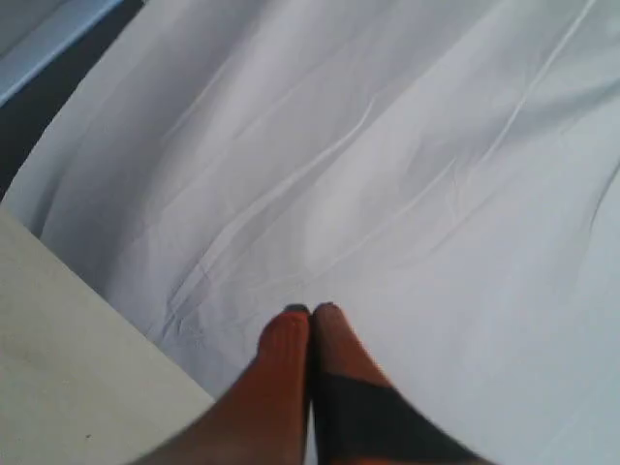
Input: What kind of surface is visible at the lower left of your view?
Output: A plain, pale beige surface
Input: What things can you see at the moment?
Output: White cloth, pale surface, gripper fingers
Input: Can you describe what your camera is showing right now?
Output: A large, wrinkled white cloth hangs behind a pale surface, with reddish-brown and dark gripper fingers poking up at the bottom of the view.
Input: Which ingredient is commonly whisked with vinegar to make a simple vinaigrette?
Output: Oil, often olive oil
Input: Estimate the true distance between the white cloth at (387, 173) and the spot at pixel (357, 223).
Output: approximately 95 millimetres
